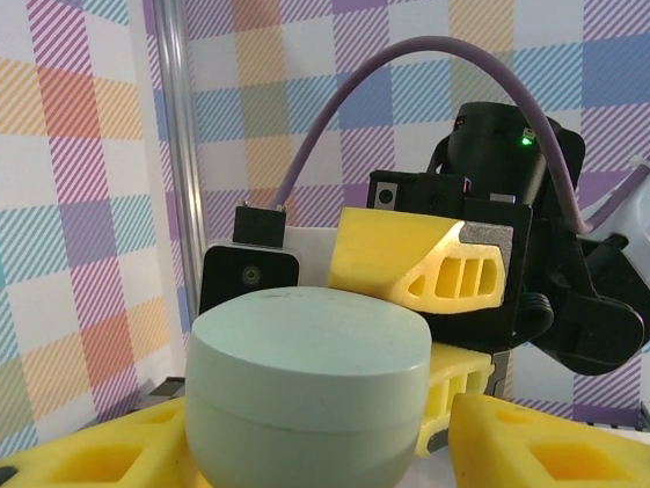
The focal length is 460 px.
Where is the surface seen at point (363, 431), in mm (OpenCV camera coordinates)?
(5, 27, 64)

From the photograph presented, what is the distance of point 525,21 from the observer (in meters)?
0.630

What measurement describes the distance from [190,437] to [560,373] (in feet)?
2.443

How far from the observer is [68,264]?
0.620 metres

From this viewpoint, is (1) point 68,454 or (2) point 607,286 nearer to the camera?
(1) point 68,454

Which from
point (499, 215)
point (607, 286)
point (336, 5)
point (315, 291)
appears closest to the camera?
point (315, 291)

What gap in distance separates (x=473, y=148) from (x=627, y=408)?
638 millimetres

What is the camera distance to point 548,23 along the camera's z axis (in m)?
0.622

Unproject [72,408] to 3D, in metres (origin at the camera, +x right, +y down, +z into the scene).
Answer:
(-0.346, 0.226, 0.620)

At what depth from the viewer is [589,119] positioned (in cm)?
62.5

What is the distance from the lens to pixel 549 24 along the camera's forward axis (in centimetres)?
62.2

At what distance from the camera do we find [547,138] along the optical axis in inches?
7.96

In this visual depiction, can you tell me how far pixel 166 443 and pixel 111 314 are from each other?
69.5 centimetres

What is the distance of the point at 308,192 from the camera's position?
30.71 inches

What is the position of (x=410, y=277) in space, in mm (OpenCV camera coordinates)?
(20, 8, 104)

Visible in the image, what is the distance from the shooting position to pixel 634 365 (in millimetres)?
651

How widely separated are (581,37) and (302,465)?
723 millimetres

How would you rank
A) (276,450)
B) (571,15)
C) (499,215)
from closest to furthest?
(276,450)
(499,215)
(571,15)

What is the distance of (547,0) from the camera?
0.618 metres

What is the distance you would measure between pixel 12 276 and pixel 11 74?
0.242 m

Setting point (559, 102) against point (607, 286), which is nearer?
point (607, 286)

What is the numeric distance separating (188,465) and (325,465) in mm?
27

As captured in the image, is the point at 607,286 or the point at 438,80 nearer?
the point at 607,286
